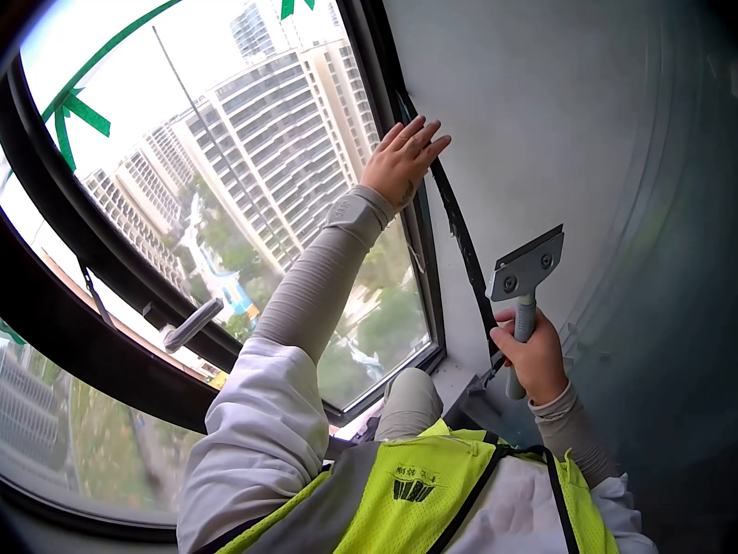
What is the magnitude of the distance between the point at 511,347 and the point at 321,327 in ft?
0.692

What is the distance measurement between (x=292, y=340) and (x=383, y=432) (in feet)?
1.377

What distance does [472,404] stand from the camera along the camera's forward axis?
116.1cm

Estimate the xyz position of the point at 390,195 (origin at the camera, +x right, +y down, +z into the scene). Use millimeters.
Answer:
(26, -102, 346)

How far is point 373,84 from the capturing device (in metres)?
0.393

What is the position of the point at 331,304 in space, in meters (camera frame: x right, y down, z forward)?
(-0.042, 0.031, 0.315)

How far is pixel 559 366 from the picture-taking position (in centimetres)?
24.7

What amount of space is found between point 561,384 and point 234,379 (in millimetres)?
331

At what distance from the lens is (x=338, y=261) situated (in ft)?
1.039

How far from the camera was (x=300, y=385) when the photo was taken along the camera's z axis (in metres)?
0.251

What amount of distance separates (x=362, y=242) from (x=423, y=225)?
32.2 centimetres

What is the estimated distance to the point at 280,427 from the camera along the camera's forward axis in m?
0.190

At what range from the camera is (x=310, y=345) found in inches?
11.67

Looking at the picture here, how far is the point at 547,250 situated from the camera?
244 millimetres

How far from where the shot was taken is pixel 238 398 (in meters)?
0.207

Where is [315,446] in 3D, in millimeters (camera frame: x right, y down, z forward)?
(-51, 154, 224)
